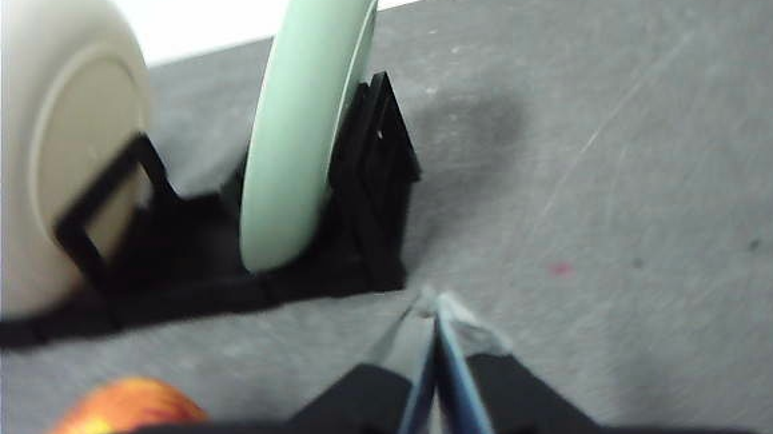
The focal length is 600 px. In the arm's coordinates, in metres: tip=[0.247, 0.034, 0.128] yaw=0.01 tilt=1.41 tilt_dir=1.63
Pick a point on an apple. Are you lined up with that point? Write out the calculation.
Apple: pixel (126, 405)
Spot straight below the gripper: below the image
Gap right in the image ~ -0.132 m
Gap up in the image ~ 0.047 m
Image right, in the arm's axes = (cos(yaw), sin(yaw)) = (cos(0.01), sin(0.01)) = (1.000, 0.010)
Image up, in the arm's axes = (-sin(yaw), cos(yaw)) = (-0.010, 1.000)
Move = gap right * image right + gap up * image up = -0.132 * (1.000, 0.010) + 0.047 * (-0.010, 1.000) = (-0.132, 0.046) m
Goal = tip + move = (0.247, 0.034) + (-0.132, 0.046) = (0.115, 0.080) m
Distance to move = sqrt((-0.132)**2 + 0.046**2) = 0.140 m
Lined up (within 0.02 m)? 0.140 >= 0.02, so no
